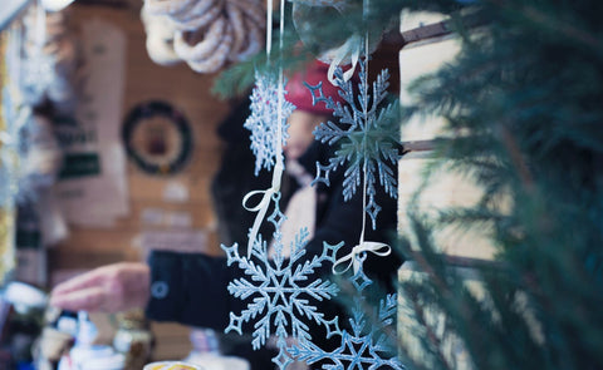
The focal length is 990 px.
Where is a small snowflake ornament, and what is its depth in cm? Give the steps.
Position in the image: (361, 137)
Endpoints: (359, 63), (373, 227)
Apparent size = √((373 - 359)² + (227 - 63)²) = 165 px
Physical size ≈ 10.9 cm
Distance from the camera = focal length · physical size / apparent size = 990 · 10.9 / 165 = 65.4 cm
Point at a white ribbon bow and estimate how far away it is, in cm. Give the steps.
Position in the image: (261, 205)
Endpoints: (248, 257), (279, 161)
Apparent size = √((279 - 248)² + (257 - 161)²) = 101 px
Physical size ≈ 6.9 cm
Distance from the camera = focal length · physical size / apparent size = 990 · 6.9 / 101 = 67.6 cm
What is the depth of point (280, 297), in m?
0.66
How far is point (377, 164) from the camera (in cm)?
66.3
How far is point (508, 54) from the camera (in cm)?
45.2
